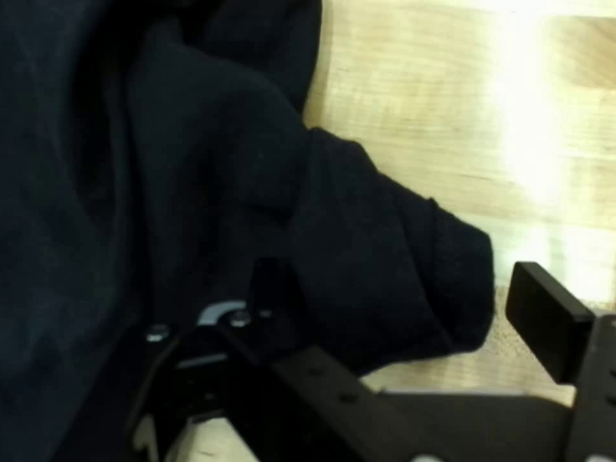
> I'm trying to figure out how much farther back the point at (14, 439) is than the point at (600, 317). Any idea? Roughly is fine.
9 centimeters
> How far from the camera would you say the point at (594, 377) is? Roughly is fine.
9 centimeters
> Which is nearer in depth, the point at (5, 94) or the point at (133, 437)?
the point at (133, 437)
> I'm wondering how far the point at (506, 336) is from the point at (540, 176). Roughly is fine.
7 centimeters
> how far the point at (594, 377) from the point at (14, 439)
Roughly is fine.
23 centimeters
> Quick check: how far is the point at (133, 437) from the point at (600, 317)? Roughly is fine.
11 centimeters
